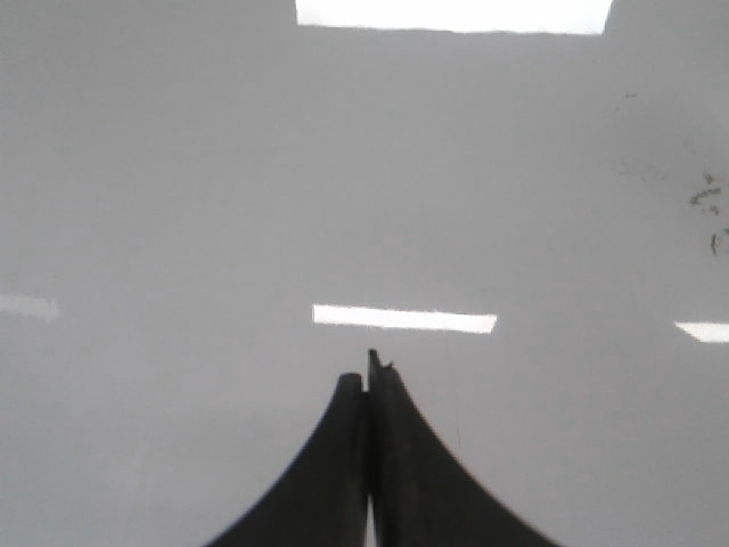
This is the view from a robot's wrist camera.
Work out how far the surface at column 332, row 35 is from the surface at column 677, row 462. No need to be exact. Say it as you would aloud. thirty-seven centimetres
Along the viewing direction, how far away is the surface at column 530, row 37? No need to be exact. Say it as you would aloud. forty-one centimetres
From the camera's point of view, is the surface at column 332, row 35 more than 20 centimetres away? yes
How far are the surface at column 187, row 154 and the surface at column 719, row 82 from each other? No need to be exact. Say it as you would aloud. thirty-eight centimetres
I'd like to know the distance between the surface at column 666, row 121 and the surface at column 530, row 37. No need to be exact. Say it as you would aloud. eleven centimetres
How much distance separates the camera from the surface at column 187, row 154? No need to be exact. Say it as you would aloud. forty centimetres
